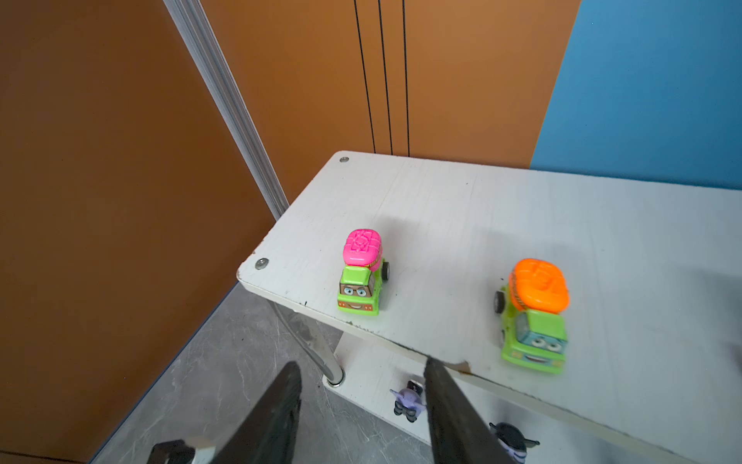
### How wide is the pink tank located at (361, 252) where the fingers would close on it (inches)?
1.0

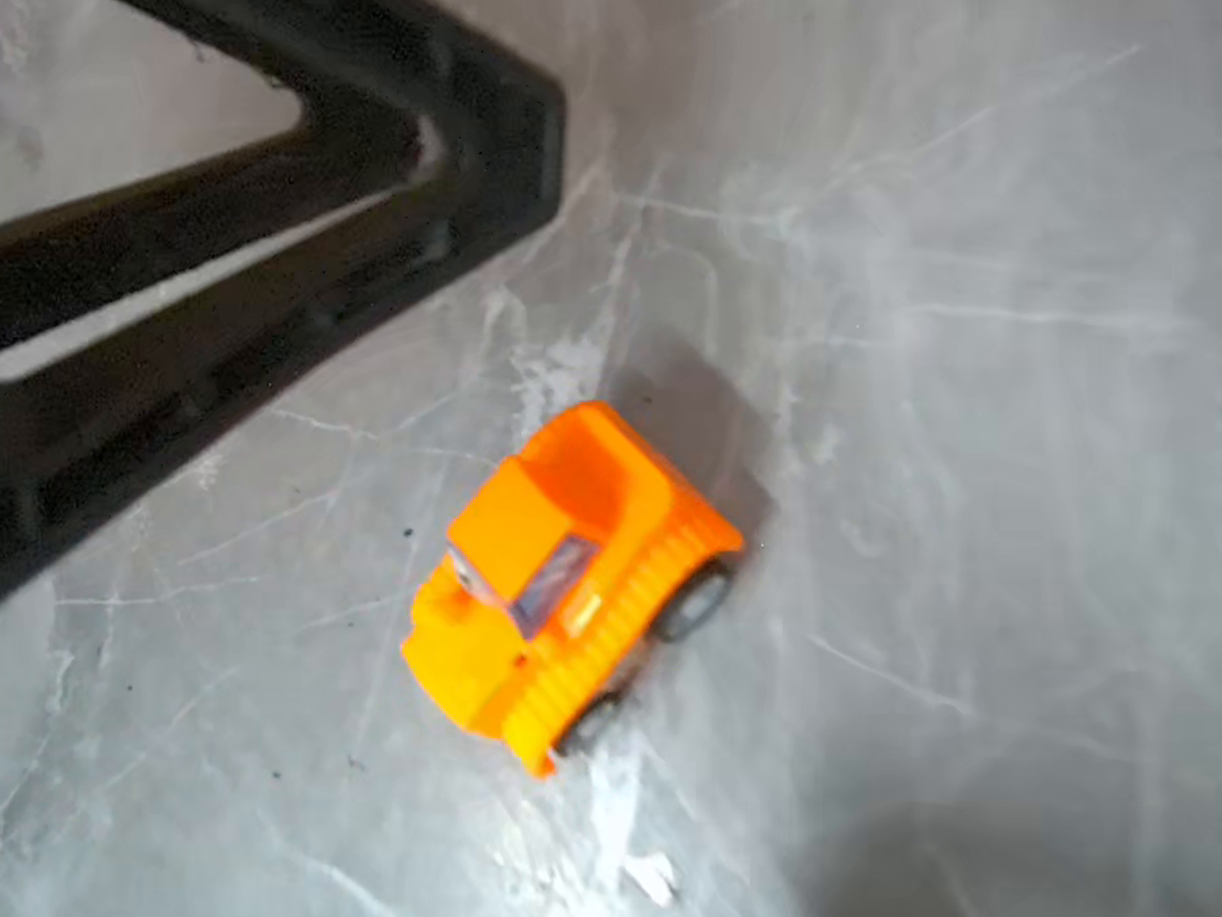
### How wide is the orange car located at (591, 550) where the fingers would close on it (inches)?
1.1

